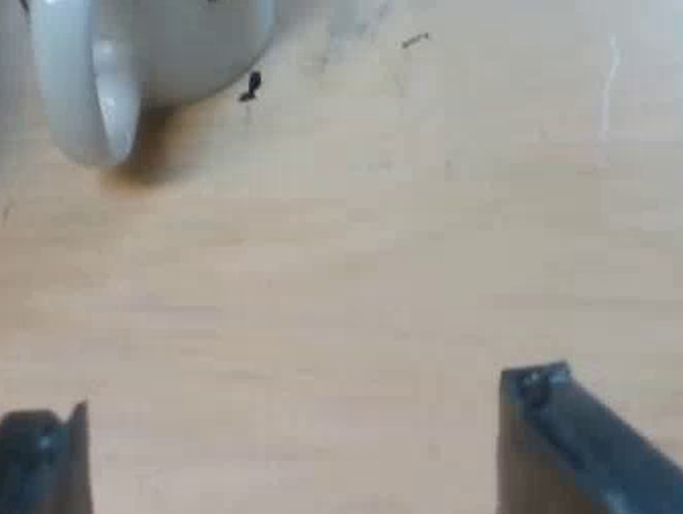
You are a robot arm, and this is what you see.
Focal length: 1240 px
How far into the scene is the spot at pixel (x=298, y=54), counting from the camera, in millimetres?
402

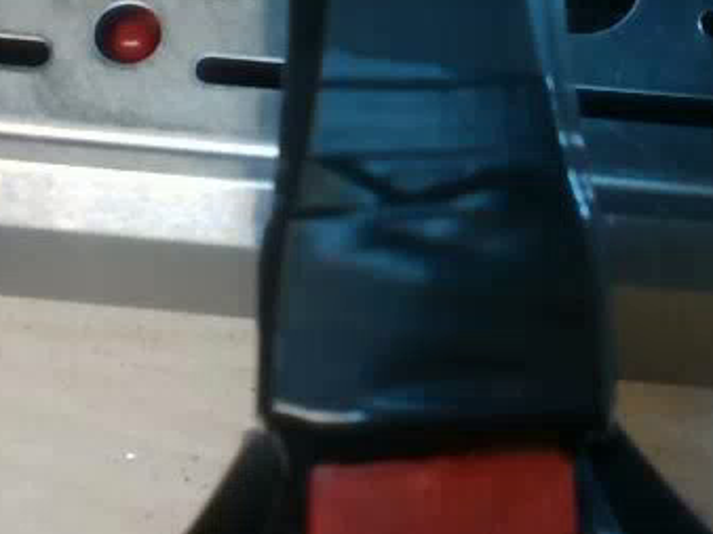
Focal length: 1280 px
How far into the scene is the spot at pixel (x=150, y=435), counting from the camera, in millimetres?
254

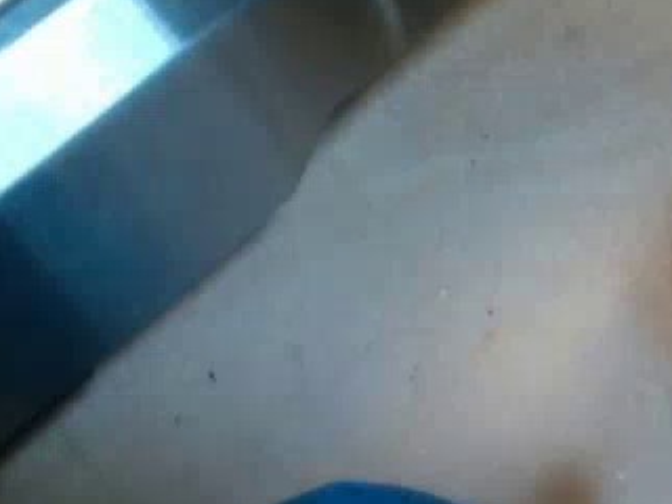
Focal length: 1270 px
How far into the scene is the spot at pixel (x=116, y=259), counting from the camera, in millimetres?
145

